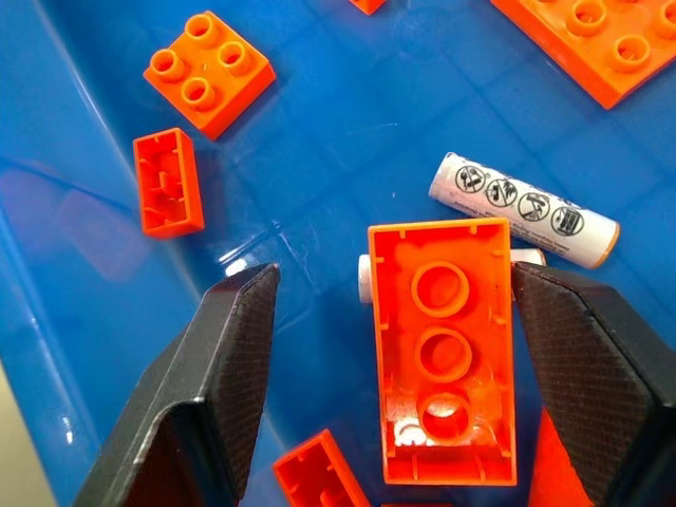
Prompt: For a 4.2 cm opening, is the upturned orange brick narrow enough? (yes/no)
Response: yes

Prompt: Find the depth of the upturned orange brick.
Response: Somewhere near 9.6 cm.

